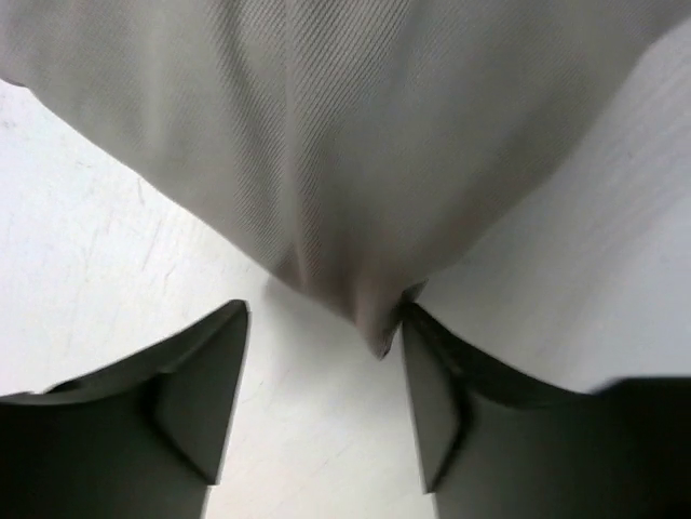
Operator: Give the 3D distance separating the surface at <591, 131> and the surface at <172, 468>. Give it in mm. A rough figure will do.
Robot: 128
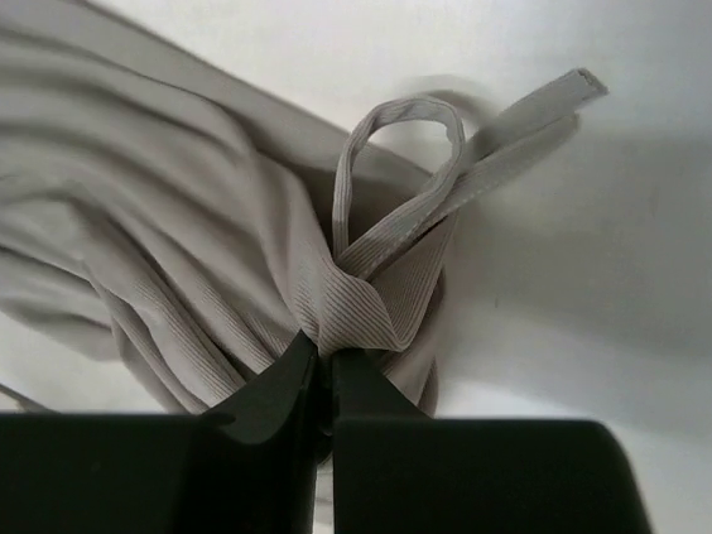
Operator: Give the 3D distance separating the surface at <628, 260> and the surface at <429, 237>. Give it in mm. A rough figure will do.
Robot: 57
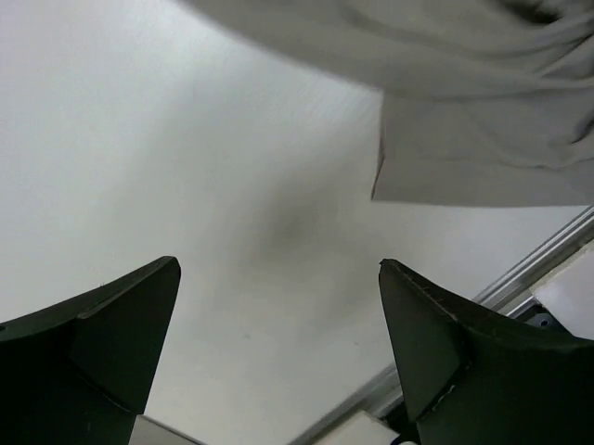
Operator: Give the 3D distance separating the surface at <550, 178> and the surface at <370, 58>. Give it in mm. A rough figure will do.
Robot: 174
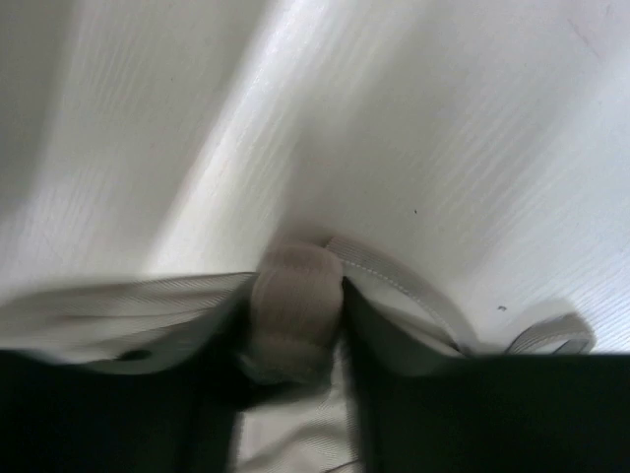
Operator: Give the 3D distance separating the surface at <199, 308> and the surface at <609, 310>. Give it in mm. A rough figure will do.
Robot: 167
